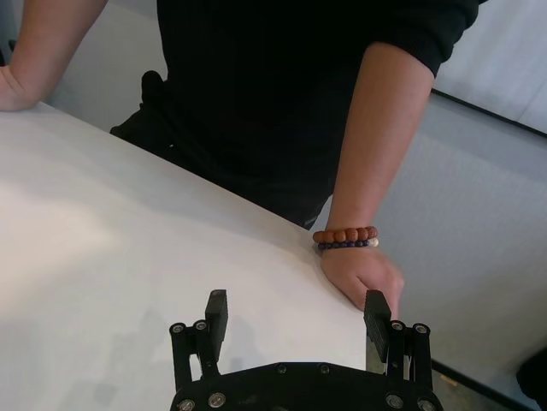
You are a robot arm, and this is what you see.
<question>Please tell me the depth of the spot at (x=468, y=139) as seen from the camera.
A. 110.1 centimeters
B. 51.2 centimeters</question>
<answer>A</answer>
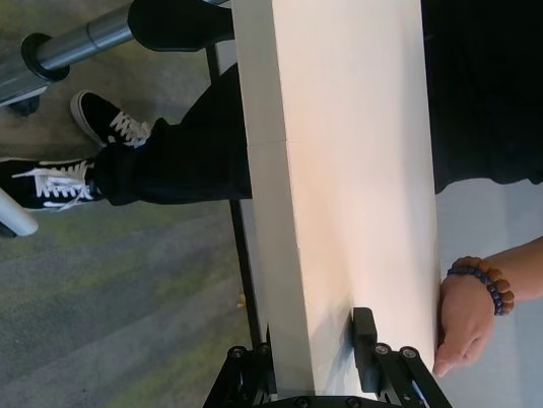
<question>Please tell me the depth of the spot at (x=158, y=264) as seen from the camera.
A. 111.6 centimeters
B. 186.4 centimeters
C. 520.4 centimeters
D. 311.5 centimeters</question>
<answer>A</answer>
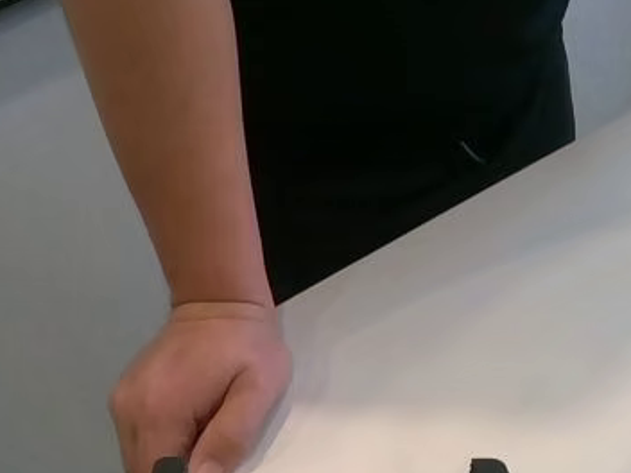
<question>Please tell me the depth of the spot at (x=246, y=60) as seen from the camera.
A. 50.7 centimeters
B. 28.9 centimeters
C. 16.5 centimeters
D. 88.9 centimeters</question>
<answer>A</answer>
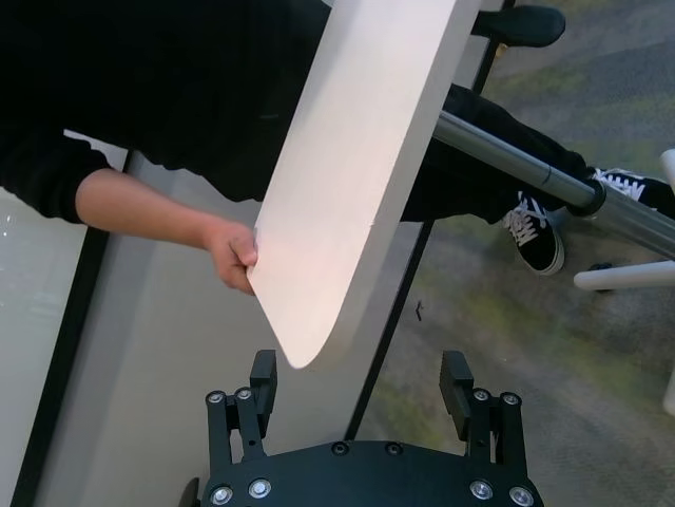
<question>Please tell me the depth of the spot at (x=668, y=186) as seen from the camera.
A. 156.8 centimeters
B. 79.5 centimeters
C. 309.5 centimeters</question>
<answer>B</answer>
